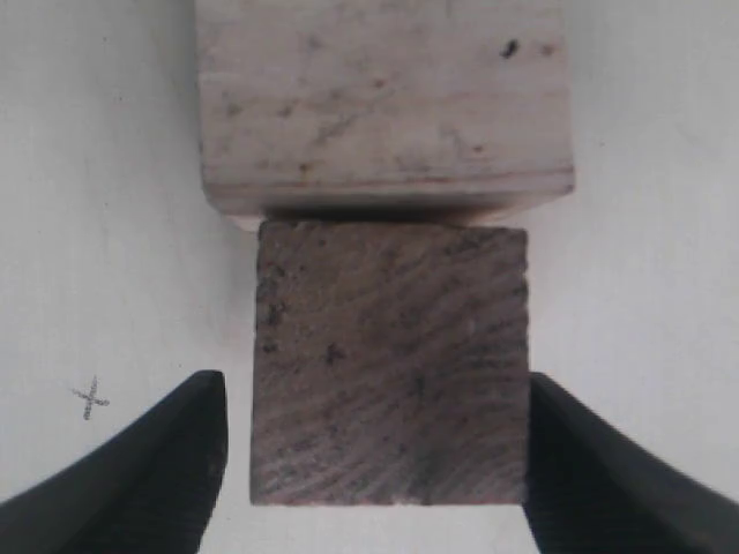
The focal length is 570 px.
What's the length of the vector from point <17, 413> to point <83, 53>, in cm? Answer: roughly 9.1 cm
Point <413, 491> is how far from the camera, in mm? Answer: I'd say 94 mm.
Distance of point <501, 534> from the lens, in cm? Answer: Estimated at 14.7 cm.
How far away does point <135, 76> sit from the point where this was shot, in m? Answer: Its depth is about 0.147 m.
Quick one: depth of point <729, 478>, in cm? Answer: Close to 15.2 cm.
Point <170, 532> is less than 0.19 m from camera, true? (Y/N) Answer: Y
